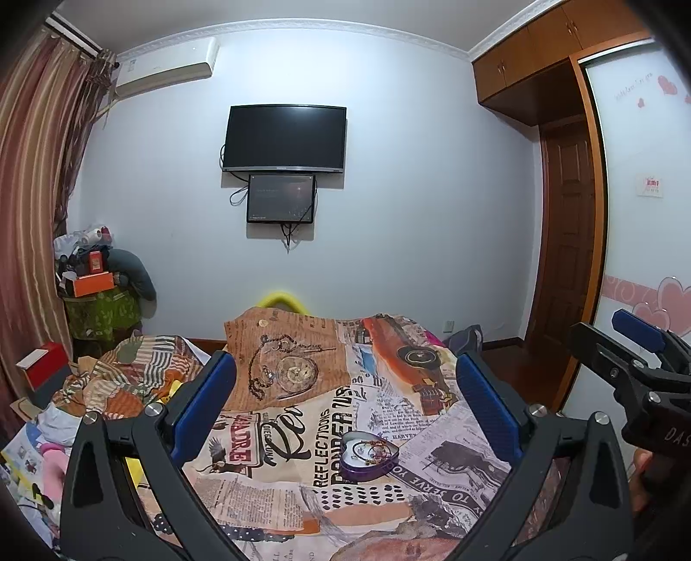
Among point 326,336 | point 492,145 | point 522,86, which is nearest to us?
point 326,336

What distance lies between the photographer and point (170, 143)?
4.300ft

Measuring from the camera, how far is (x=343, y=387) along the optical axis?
621mm

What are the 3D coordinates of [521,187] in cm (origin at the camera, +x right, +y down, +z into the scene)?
(148.2, -76.3, 179.2)

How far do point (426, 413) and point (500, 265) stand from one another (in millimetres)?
1788

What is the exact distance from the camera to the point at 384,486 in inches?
12.02

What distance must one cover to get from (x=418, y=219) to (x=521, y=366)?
4.814 feet

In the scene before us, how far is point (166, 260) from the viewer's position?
145.5 cm

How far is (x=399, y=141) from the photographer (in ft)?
5.159

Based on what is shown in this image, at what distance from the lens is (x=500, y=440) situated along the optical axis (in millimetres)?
71

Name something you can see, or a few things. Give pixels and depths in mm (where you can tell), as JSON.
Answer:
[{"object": "wardrobe", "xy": [633, 237]}, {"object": "purple heart-shaped tin", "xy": [368, 455], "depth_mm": 361}, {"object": "TV", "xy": [284, 139], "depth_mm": 1389}, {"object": "newspaper-print cover", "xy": [302, 414], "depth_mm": 515}]

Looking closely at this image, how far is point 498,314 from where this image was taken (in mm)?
1985

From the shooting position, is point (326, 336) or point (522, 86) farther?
point (522, 86)

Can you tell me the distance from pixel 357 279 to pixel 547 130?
2119mm

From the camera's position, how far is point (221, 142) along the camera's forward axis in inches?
54.60

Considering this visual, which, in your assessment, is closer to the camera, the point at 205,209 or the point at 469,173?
the point at 205,209

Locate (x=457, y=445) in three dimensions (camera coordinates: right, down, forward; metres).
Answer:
(0.205, 0.310, 0.388)

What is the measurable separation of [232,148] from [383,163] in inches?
37.38
